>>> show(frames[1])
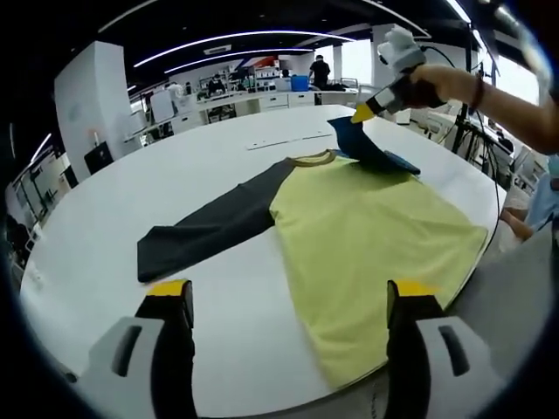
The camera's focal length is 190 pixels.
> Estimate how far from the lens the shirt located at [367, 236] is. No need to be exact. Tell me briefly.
0.25 m or so.
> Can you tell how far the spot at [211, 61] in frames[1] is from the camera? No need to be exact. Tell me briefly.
4.16 m.
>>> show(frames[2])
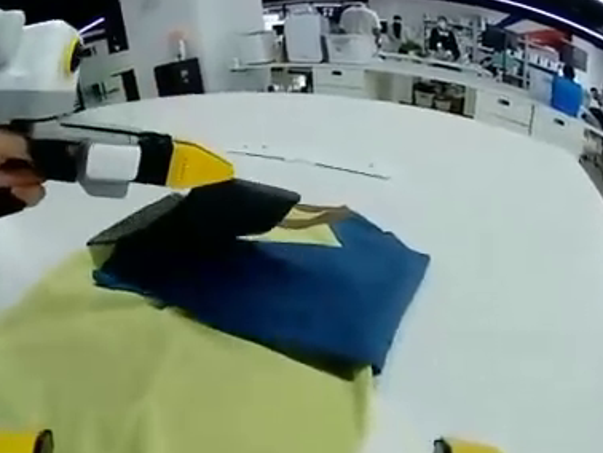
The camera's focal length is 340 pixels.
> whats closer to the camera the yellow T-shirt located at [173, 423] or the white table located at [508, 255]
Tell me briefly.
the yellow T-shirt
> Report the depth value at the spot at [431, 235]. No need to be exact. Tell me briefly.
It's about 0.36 m away.
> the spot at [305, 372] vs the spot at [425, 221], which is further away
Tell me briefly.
The spot at [425, 221], I'd say.
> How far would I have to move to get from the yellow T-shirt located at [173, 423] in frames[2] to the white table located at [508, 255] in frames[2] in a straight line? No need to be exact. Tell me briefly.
roughly 0.37 m
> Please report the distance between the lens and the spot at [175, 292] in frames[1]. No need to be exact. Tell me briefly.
It's about 0.08 m away.
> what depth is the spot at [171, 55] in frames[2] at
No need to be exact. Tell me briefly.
It's 2.61 m away.
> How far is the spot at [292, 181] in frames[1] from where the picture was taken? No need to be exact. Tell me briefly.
Around 0.37 m.
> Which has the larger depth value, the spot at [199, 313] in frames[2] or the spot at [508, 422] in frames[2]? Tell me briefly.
I think the spot at [199, 313] in frames[2].
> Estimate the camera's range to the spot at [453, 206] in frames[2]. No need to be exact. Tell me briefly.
I'd estimate 0.42 m.
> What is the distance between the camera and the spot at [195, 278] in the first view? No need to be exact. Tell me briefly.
It's about 0.22 m away.
